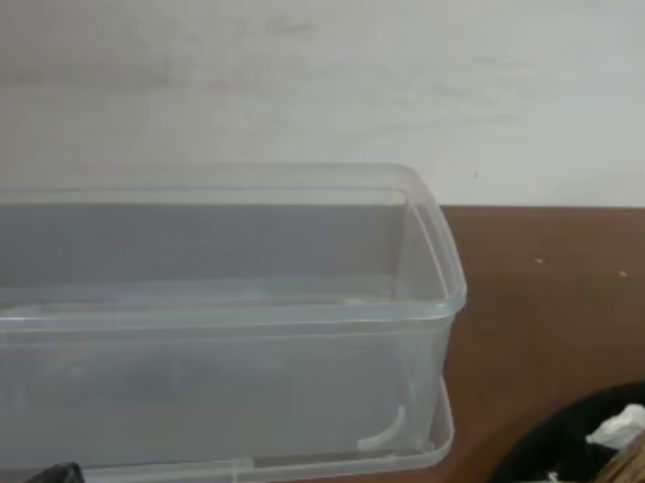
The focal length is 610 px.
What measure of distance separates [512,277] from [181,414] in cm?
30.3

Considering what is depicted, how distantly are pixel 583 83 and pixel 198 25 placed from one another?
0.36m

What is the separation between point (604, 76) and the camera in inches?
22.42

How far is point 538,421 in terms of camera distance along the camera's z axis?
0.34 m

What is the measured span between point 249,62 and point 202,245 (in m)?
0.21

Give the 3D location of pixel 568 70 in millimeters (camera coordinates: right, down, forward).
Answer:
(236, -164, 569)

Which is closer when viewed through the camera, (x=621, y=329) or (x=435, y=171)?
(x=621, y=329)

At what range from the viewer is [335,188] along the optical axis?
17.04 inches

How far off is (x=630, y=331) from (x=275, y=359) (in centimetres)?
28.4

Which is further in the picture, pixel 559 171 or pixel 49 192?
pixel 559 171

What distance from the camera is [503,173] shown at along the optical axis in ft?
2.02

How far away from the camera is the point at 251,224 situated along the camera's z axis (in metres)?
0.45

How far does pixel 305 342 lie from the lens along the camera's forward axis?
277 mm

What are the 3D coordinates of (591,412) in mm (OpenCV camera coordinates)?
(152, 96, 324)

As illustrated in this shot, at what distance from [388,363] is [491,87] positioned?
0.38 metres

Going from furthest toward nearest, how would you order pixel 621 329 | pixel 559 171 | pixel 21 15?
pixel 559 171
pixel 21 15
pixel 621 329

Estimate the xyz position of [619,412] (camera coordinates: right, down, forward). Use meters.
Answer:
(0.169, 0.097, 0.324)

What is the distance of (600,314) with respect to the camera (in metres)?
0.44

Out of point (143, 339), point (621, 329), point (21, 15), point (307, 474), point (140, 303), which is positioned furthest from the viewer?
point (21, 15)

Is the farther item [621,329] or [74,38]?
[74,38]

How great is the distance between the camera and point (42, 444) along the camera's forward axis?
1.018ft

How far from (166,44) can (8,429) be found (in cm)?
37.8

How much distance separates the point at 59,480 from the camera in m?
0.09
